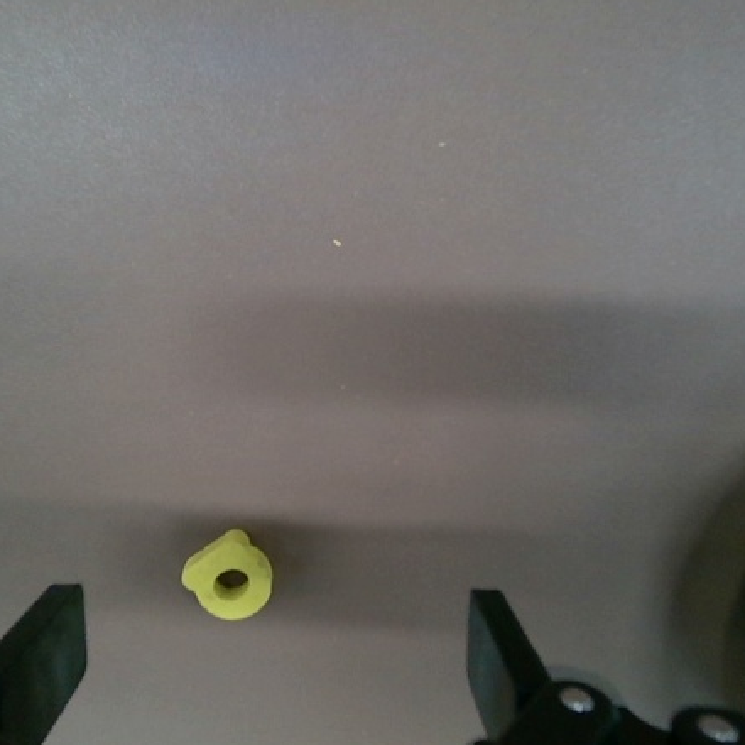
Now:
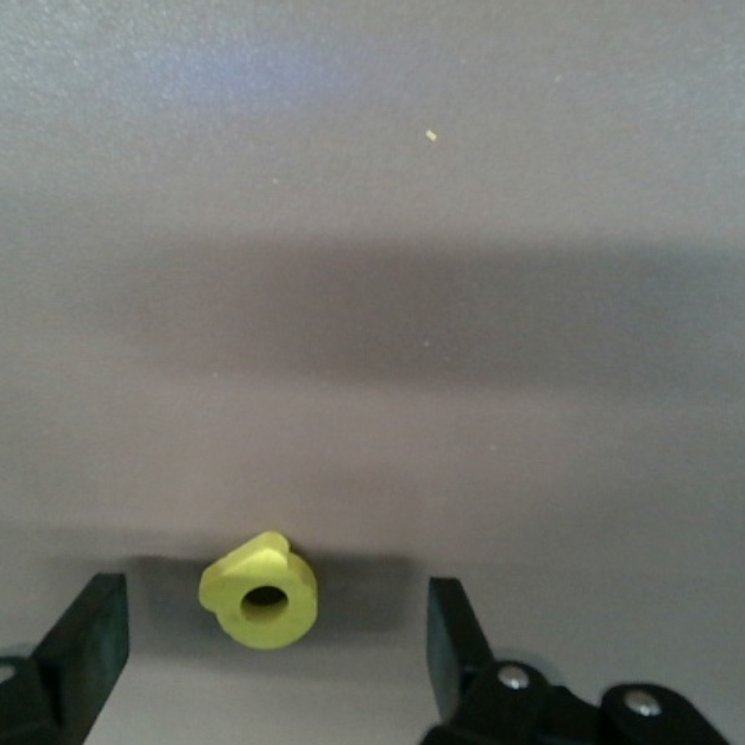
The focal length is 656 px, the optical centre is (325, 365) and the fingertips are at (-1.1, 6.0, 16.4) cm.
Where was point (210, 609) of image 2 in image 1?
[190, 588]
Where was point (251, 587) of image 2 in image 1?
[221, 571]
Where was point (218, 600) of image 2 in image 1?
[196, 582]
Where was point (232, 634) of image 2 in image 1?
[207, 607]
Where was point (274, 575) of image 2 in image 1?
[238, 561]
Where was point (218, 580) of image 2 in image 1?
[196, 567]
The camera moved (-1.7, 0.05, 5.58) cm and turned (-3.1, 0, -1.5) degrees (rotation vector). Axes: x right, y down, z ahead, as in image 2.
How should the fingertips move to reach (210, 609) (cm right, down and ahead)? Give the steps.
Match in image 1: (190, 588)
Lens distortion: small
Without the rotation = (190, 588) rotated by (3.1, 0, 1.5) degrees = (187, 546)
Shift in y = 546 - 609 = -63 px
Pixels from centre = 546 - 365 = 181 px
Depth = (focal length * move down - pixels from centre * move ahead) / shift = (656 * 0.05 - 181 * 5.58) / (-63) = (32.8 - 1009.98) / (-63) = -977.18 / (-63) = 15.5 cm
Right of the camera = (x - centre x) * depth / focal length = (210 - 325) * 15.5 / 656 = -2.7 cm
Down from the camera = (y - centre y) * depth / focal length = (609 - 365) * 15.5 / 656 = 5.8 cm
Offset = (right, down, depth) - fingertips = (-2.7, 5.8, 15.5) - (-1.1, 6.0, 16.4) = (-1.6, -0.2, -0.9) cm
Between the fingers? yes
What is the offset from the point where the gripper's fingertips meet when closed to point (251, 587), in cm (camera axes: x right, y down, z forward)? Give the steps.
Match in image 1: (221, 571)
Lens distortion: small
Without the rotation = (221, 571) rotated by (3.1, 0, 1.5) degrees = (218, 530)
Shift in y = 530 - 587 = -57 px
Pixels from centre = 530 - 365 = 165 px
Depth = (focal length * move down - pixels from centre * move ahead) / shift = (656 * 0.05 - 165 * 5.58) / (-57) = (32.8 - 920.7) / (-57) = -887.9 / (-57) = 15.6 cm
Right of the camera = (x - centre x) * depth / focal length = (251 - 325) * 15.6 / 656 = -1.8 cm
Down from the camera = (y - centre y) * depth / focal length = (587 - 365) * 15.6 / 656 = 5.3 cm
Offset = (right, down, depth) - fingertips = (-1.8, 5.3, 15.6) - (-1.1, 6.0, 16.4) = (-0.7, -0.7, -0.8) cm
Between the fingers? yes
